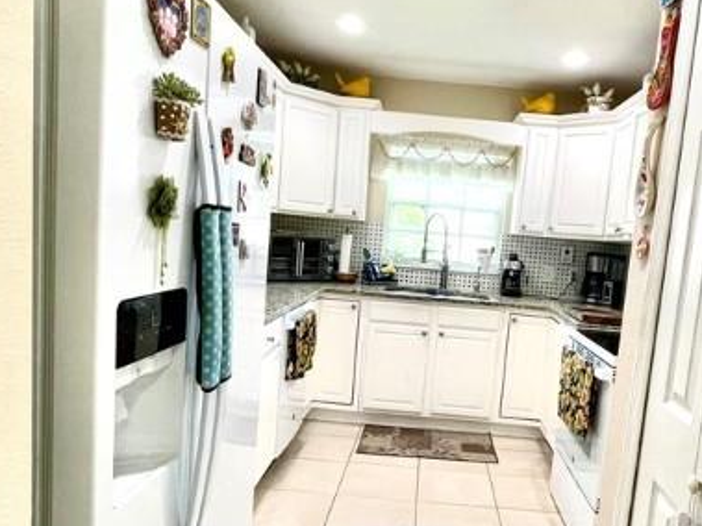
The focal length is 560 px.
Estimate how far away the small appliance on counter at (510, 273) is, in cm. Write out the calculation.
Endpoints: (513, 252), (509, 297)
Actual span ≈ 36.4 cm
Apparent span = sqrt((513 - 509)^2 + (297 - 252)^2) = 45 px
Distance from the camera = focal length * actual span / apparent span = 560 * 36.4 / 45 = 453.0 cm
